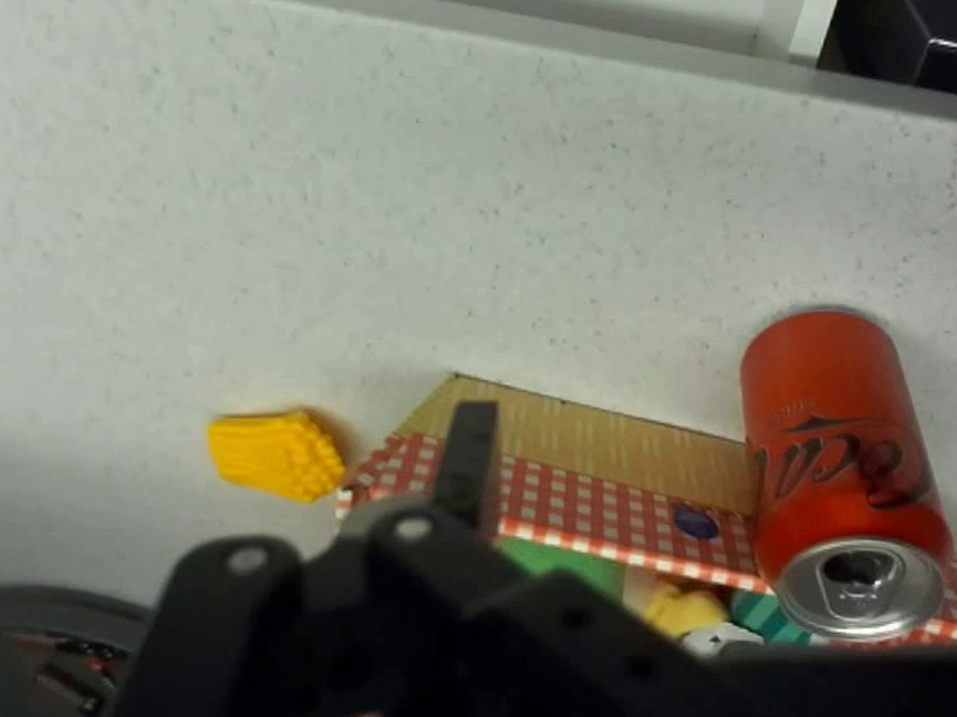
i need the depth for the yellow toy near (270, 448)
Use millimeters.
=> about 445 mm
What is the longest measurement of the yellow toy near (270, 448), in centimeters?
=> about 6.0 cm
